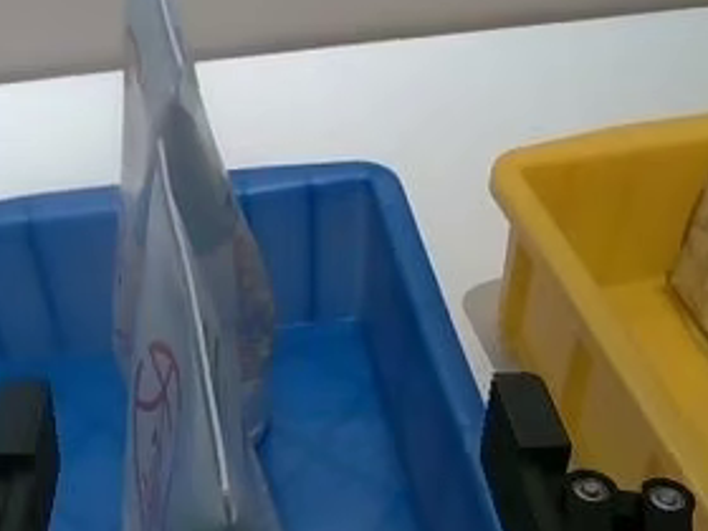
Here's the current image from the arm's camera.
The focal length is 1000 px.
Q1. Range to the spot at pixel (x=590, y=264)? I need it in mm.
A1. around 397 mm

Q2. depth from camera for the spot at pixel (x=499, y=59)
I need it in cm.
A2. around 54.7 cm

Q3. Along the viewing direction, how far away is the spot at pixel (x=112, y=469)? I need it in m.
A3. around 0.334 m

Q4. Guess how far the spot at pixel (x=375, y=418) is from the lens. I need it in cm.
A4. around 36.3 cm

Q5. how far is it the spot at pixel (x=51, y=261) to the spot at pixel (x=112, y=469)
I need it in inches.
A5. around 3.0 in

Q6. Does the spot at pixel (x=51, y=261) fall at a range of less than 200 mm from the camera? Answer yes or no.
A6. no

